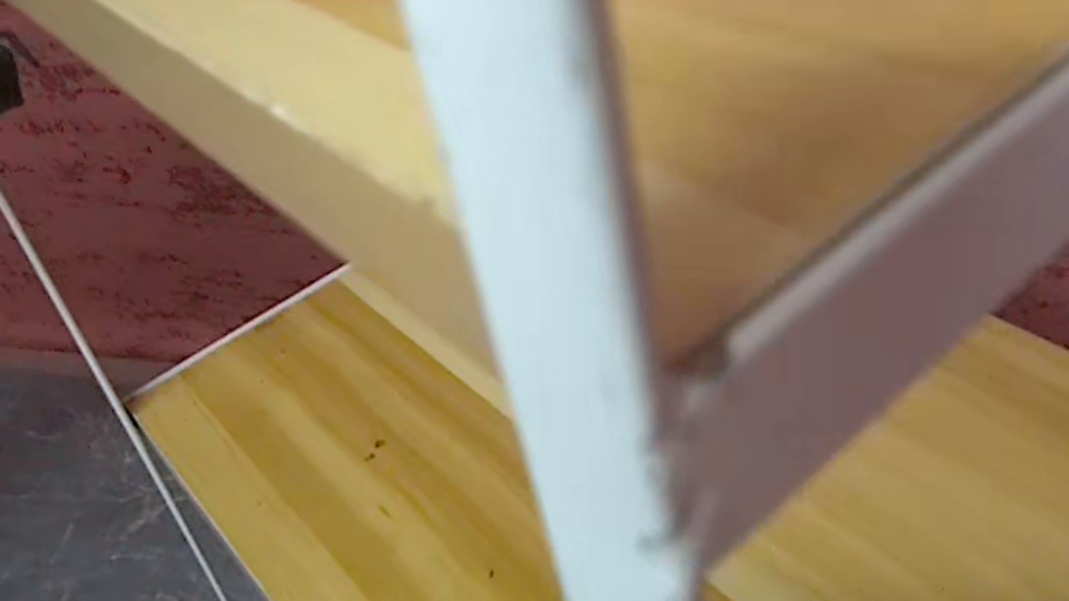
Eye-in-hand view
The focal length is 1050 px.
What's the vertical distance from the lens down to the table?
Roughly 36.4 centimetres.
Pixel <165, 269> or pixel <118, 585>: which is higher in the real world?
Pixel <165, 269>.
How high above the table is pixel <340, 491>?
Roughly 16.2 centimetres.
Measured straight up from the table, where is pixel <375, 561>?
Roughly 16.1 centimetres.
